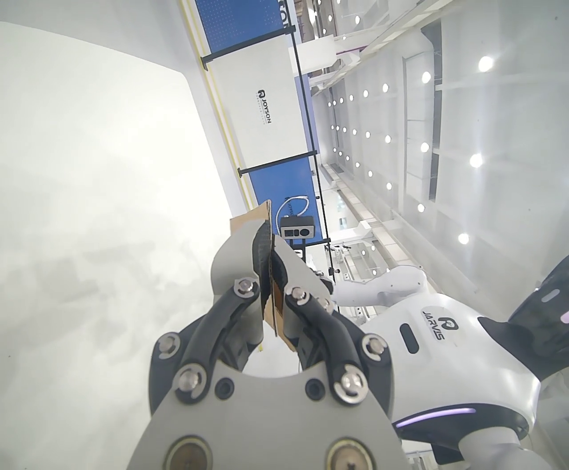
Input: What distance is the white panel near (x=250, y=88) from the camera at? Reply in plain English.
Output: Around 2.65 m.
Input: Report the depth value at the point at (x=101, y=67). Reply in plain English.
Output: It's roughly 0.31 m from the lens.
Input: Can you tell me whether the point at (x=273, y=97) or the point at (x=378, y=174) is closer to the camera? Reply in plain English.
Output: Looks like the point at (x=273, y=97).
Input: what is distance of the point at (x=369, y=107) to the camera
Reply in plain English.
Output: It's 5.97 m away.
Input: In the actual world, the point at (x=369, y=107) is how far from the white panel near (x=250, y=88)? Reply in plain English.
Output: My estimate is 4.91 m.
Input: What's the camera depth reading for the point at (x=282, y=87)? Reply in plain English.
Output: About 2.61 m from the camera.
